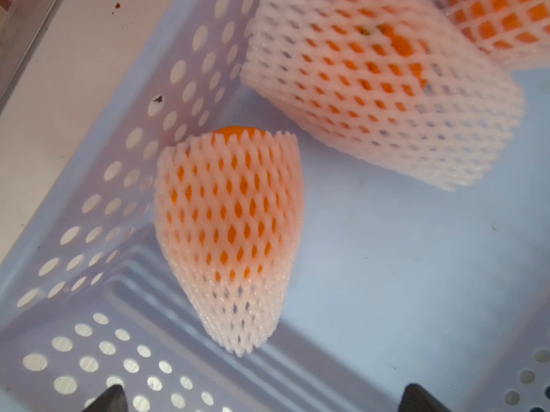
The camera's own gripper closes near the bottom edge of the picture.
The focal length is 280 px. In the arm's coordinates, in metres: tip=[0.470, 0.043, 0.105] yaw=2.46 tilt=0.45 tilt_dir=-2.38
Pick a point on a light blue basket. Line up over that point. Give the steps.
Light blue basket: at (454, 292)
Going straight down, the gripper lands at: (258, 347)
Error right in the image ~ 0.129 m
Error up in the image ~ 0.017 m
Image right, in the arm's axes = (cos(yaw), sin(yaw)) = (cos(2.46), sin(2.46)) = (-0.777, 0.630)
Image up, in the arm's axes = (-sin(yaw), cos(yaw)) = (-0.630, -0.777)
Move = error right * image right + error up * image up = 0.129 * (-0.777, 0.630) + 0.017 * (-0.630, -0.777) = (-0.111, 0.068) m
Goal = tip + move = (0.470, 0.043) + (-0.111, 0.068) = (0.359, 0.111) m
Distance to move = sqrt((-0.111)**2 + 0.068**2) = 0.130 m
Already lined up (within 0.02 m)? 0.130 >= 0.02, so no
